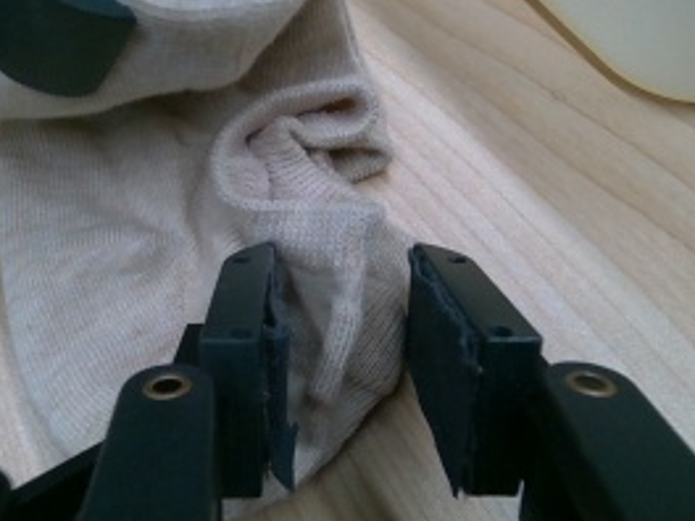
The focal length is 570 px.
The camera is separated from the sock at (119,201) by 0.11 m.
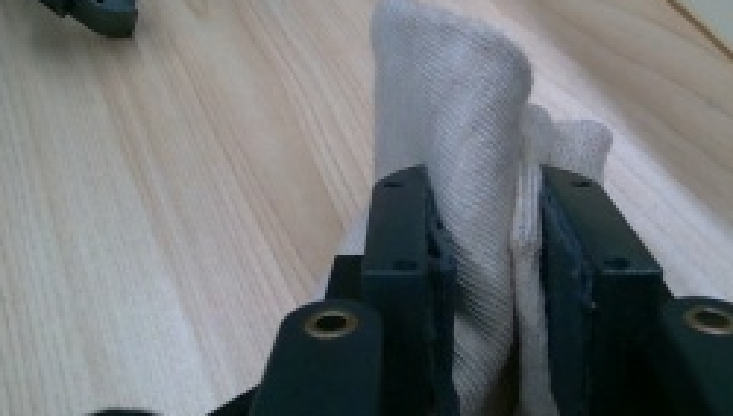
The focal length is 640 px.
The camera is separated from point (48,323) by 0.18 m.
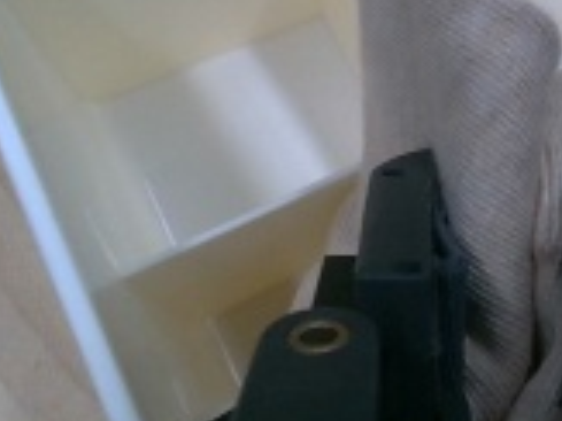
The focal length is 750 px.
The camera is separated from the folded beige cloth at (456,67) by 0.09 m.
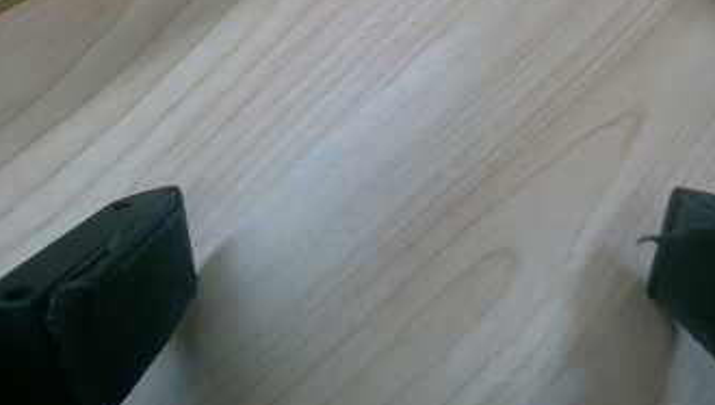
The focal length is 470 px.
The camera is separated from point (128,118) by 0.12 m.
